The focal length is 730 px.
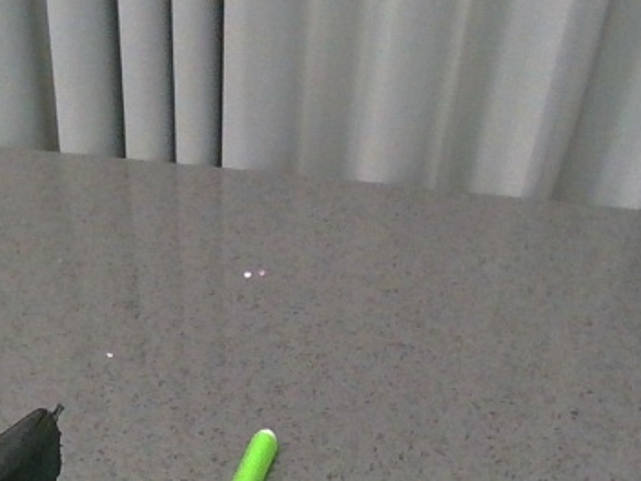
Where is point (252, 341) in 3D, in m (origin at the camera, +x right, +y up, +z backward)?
(-0.047, -0.069, -0.491)

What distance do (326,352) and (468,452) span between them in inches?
4.67

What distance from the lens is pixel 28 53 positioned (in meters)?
0.711

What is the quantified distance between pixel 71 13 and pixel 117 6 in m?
0.042

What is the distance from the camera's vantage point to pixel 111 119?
731 mm

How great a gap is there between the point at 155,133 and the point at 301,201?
16.4cm

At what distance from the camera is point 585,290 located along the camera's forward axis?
58.1 cm

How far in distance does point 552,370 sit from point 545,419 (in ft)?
0.169

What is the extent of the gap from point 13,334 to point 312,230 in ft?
0.874

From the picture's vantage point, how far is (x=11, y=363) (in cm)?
45.4

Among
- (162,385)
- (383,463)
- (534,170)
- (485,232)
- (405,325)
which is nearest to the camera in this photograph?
(383,463)

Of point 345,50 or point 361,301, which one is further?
point 345,50

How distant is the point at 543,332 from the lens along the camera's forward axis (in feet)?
1.724

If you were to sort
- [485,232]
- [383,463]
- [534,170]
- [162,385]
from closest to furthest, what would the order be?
[383,463]
[162,385]
[485,232]
[534,170]

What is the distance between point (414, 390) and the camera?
1.506 feet

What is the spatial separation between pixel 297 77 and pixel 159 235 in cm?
20.9

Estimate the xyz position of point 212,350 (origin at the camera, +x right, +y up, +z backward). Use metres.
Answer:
(-0.073, -0.074, -0.480)

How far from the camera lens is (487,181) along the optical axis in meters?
0.736

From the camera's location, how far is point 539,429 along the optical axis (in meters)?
0.436

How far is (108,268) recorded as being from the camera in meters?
0.562

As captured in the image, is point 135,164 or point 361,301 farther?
point 135,164

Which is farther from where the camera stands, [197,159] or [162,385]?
[197,159]

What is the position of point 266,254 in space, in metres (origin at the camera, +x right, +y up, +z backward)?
(-0.045, -0.012, -0.598)
